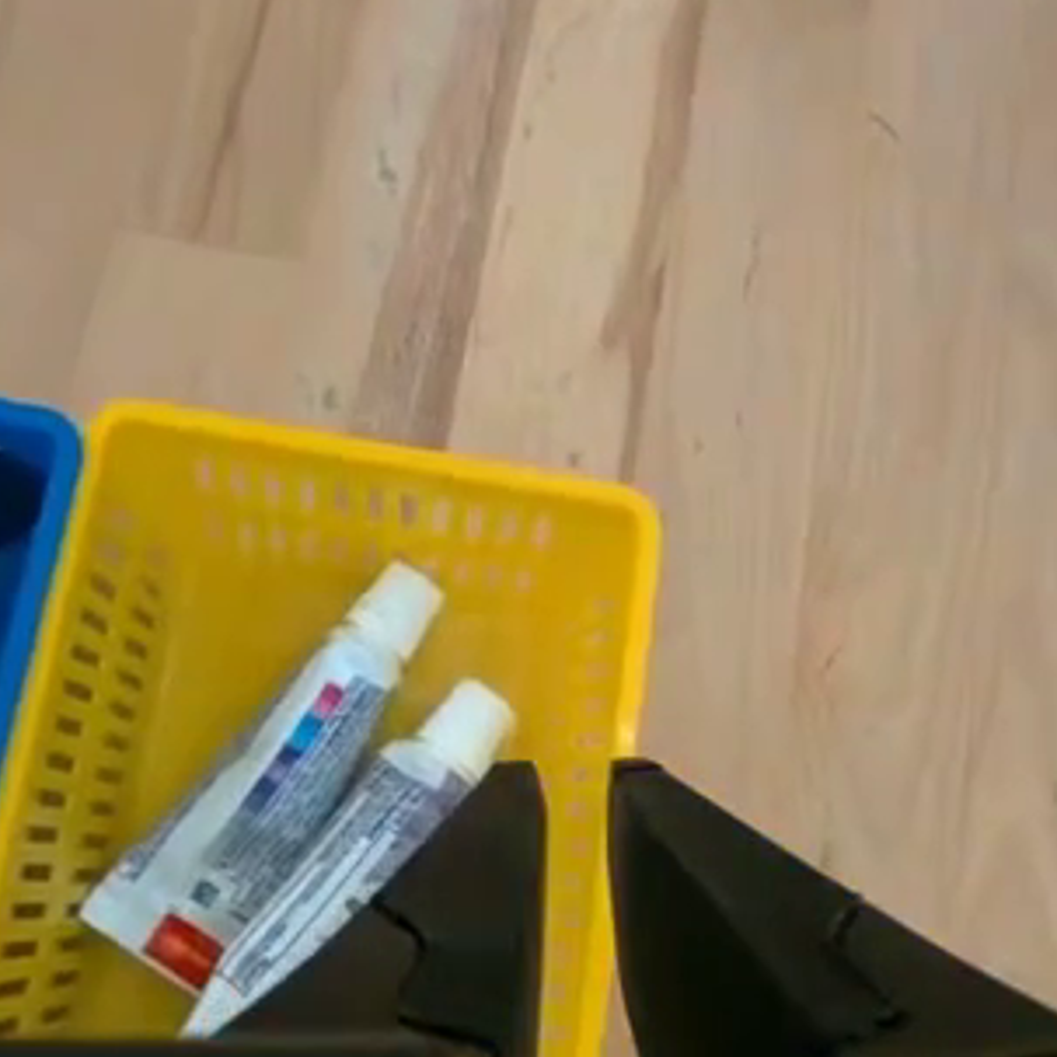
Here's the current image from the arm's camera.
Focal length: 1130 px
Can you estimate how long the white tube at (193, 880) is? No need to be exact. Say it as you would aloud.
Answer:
Ten centimetres
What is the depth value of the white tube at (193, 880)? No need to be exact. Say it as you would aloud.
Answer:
Twenty-four centimetres
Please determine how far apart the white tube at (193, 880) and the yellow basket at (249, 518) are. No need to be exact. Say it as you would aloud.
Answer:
Eight centimetres
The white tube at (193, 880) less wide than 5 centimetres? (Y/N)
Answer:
Y
